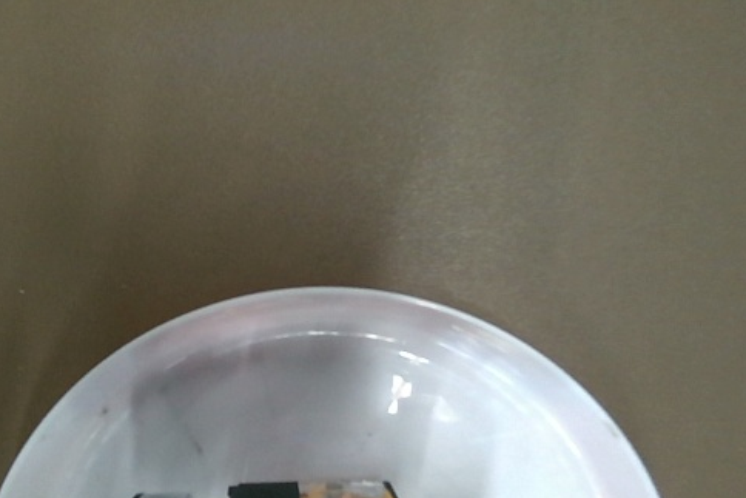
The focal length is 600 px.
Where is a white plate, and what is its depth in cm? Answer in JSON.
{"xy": [302, 381], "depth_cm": 15.9}
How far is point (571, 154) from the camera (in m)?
0.159
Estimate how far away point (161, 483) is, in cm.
16.4
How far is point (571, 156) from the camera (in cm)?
15.9
